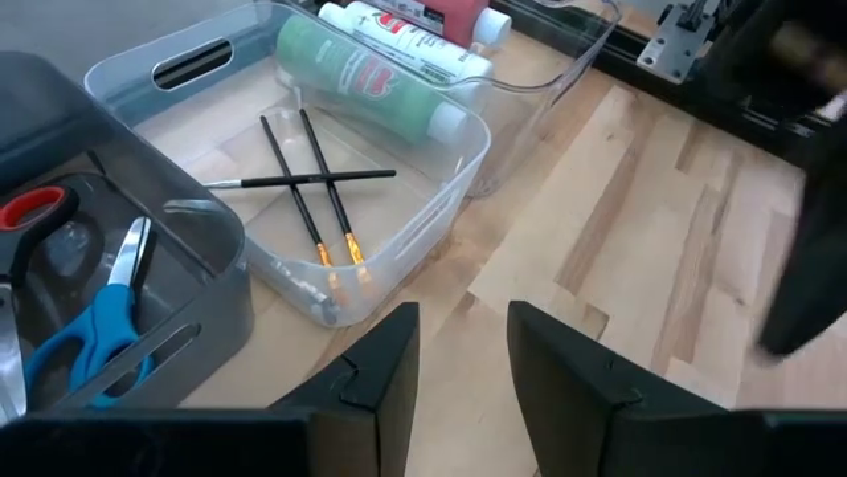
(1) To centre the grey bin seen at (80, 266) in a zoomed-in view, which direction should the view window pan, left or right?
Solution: Left
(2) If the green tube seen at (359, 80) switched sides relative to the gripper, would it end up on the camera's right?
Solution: Yes
